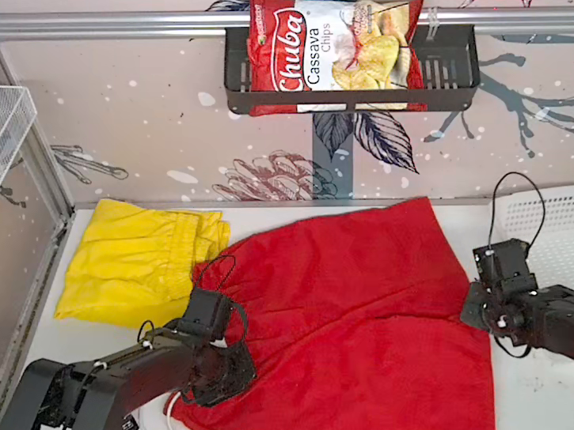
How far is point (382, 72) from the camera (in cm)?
91.1
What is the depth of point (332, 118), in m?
1.149
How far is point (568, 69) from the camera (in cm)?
106.1
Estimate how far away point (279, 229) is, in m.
1.193
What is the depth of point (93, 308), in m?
1.043
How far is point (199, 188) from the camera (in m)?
1.277
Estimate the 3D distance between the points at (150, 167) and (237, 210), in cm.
20.4
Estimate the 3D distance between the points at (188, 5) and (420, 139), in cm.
52.1
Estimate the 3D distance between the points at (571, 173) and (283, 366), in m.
0.765
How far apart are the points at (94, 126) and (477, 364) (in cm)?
84.7
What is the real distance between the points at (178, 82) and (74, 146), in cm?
28.5
